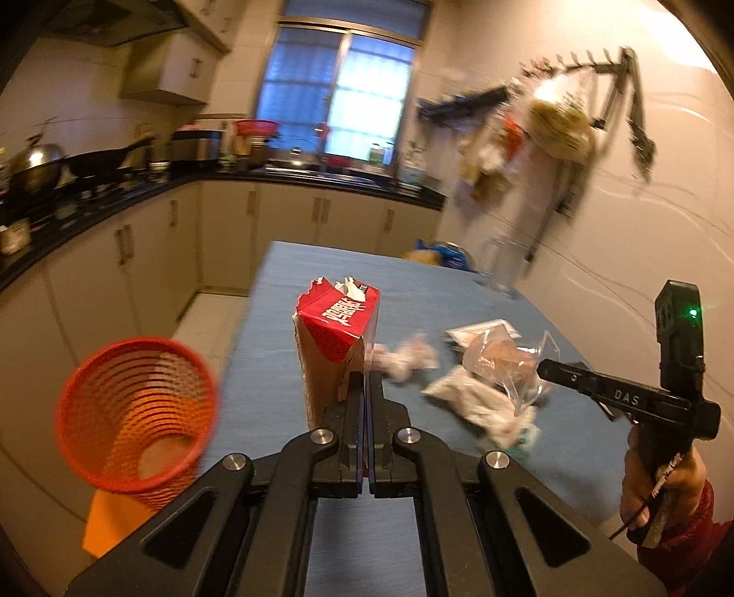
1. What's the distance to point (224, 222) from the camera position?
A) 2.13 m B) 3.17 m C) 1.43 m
C
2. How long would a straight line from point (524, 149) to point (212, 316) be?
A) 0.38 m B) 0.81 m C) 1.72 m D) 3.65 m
C
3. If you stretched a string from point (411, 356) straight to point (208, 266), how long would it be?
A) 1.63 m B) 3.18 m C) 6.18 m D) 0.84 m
A
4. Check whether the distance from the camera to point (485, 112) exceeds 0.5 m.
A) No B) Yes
B
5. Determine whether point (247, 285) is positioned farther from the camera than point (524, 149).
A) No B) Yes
B
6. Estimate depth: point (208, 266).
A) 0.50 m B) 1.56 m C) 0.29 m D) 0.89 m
B
